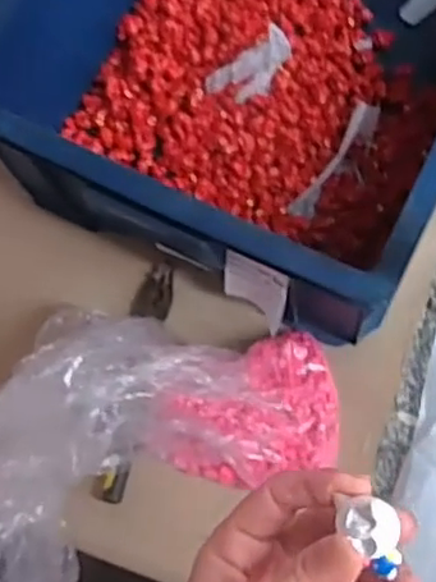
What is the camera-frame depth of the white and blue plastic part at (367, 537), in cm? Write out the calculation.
Edge pixels: (338, 500), (397, 576)
Physical span parallel to the image plane ≈ 3.6 cm
Span in the image = √((397 - 338)² + (576 - 500)²) = 96 px
Focal length ≈ 770 px
Depth = focal length · physical span / span in the image = 770 · 3.6 / 96 = 28.9 cm
